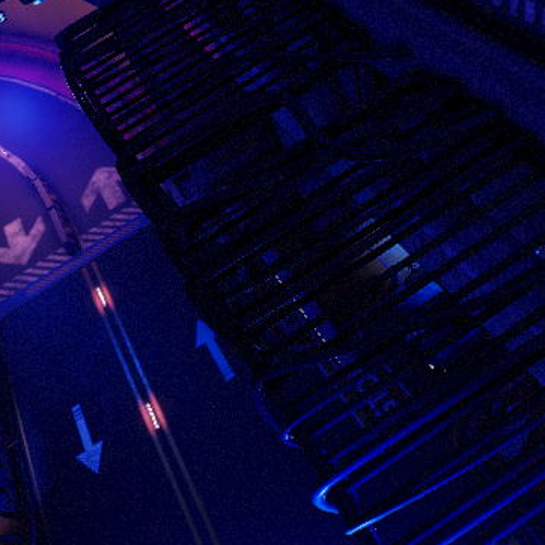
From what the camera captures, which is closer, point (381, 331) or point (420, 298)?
point (381, 331)

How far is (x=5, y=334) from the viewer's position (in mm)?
20895

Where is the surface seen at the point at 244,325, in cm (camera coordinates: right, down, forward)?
(-16, 32, 281)

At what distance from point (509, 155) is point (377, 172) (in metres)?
0.94

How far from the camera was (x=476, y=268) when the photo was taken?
511 cm

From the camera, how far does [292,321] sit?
53.4ft

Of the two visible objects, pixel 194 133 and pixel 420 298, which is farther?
pixel 420 298

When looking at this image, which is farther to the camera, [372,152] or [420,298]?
[420,298]

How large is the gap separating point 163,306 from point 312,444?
57.9ft

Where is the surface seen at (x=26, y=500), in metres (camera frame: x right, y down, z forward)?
(-8.49, 7.92, 16.27)

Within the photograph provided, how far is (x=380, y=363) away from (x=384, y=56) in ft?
8.05

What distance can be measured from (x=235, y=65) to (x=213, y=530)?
1406cm

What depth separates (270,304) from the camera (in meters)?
2.82

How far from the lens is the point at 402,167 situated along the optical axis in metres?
6.06

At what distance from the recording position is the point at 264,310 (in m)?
2.82

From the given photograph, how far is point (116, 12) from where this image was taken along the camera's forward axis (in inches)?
201

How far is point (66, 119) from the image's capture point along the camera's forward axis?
28.5 m

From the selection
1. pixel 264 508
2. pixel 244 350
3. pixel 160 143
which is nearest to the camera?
pixel 244 350

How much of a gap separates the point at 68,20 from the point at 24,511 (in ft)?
78.7

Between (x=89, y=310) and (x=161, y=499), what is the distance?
28.5 ft

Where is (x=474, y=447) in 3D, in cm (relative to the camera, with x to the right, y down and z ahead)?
(96, 83, 220)

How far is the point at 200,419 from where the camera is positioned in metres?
16.4

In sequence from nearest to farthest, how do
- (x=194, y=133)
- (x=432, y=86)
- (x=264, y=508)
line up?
(x=432, y=86) < (x=194, y=133) < (x=264, y=508)
